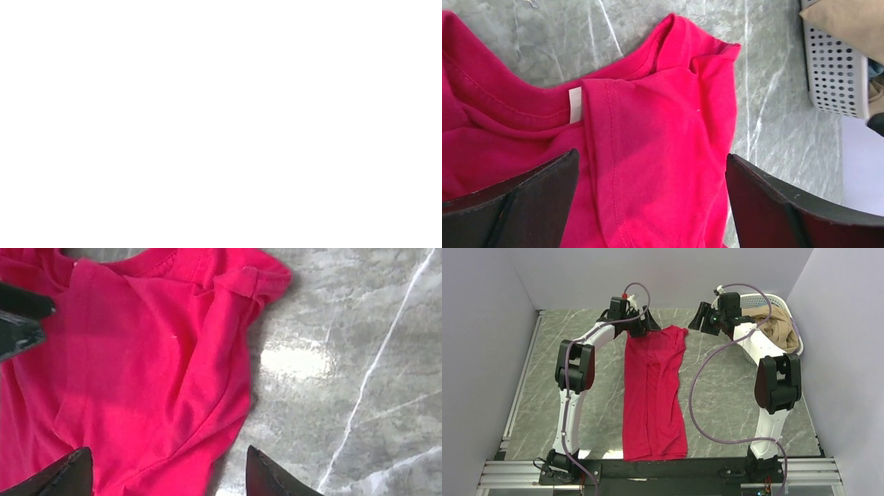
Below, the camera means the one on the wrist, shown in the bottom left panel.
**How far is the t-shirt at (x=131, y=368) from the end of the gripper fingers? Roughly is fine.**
approximately 17 cm

